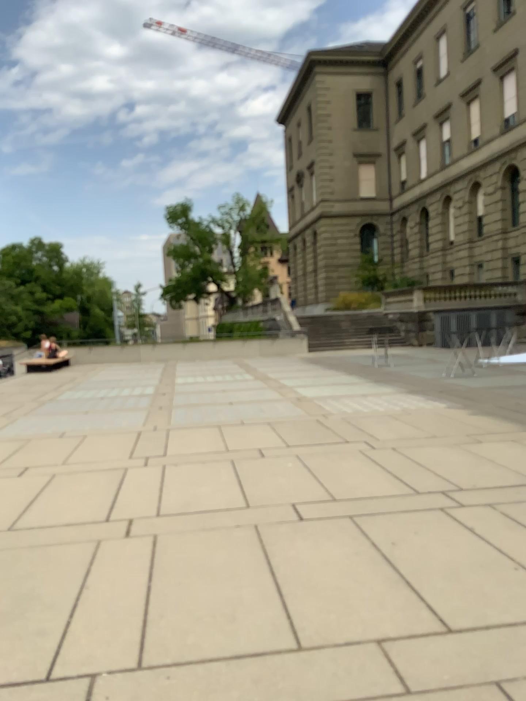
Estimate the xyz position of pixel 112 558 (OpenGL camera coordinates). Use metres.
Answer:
(-1.00, -1.39, -3.83)

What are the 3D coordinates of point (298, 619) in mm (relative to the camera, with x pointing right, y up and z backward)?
(177, -1387, -2973)

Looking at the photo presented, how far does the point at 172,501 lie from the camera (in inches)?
195

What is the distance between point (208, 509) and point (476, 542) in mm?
2060

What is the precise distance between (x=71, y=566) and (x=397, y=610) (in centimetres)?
206

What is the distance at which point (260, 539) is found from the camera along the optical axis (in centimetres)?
403

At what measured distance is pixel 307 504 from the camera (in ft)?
15.4

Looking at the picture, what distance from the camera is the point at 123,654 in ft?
8.91

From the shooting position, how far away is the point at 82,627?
2.96 metres

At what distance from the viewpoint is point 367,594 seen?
3195 mm

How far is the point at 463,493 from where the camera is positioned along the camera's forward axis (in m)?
4.74

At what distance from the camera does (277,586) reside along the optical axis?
3.33m

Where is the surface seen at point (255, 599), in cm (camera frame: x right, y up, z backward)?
(-5, -138, -318)

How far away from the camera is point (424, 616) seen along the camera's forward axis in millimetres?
2947
